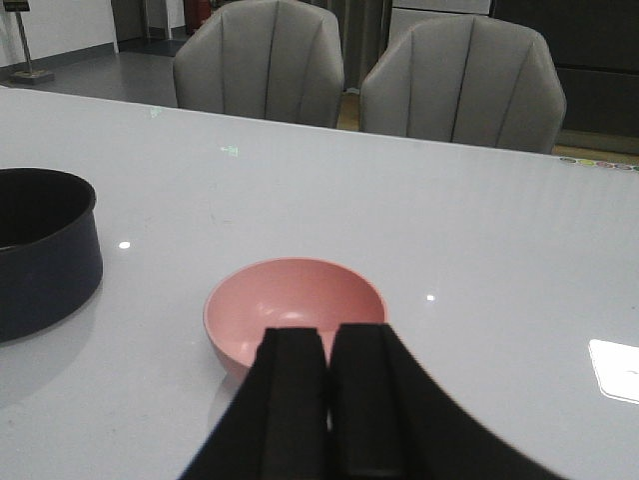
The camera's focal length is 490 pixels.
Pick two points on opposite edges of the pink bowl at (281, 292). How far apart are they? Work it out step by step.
Physical span ≈ 13.1 cm
Opposite edges: (206, 330), (377, 291)
Span in the image = √((377 - 206)² + (330 - 291)²) = 175 px
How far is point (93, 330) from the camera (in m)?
0.41
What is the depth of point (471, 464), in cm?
6.8
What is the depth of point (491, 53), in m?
1.22
